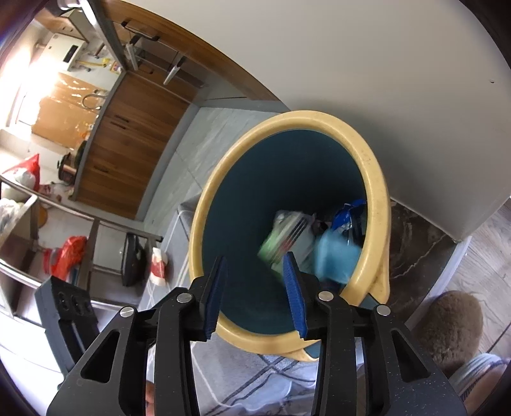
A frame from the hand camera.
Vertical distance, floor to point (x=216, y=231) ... 233 millimetres
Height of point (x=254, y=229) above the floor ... 161 millimetres
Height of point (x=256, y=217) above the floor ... 167 millimetres
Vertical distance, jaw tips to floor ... 299 millimetres
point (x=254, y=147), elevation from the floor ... 252 millimetres
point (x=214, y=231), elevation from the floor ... 236 millimetres
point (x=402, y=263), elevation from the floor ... 0 millimetres
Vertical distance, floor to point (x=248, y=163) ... 239 millimetres
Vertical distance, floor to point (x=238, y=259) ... 186 millimetres
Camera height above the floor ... 395 millimetres
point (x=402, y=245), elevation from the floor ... 0 millimetres
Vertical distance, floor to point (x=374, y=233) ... 267 millimetres
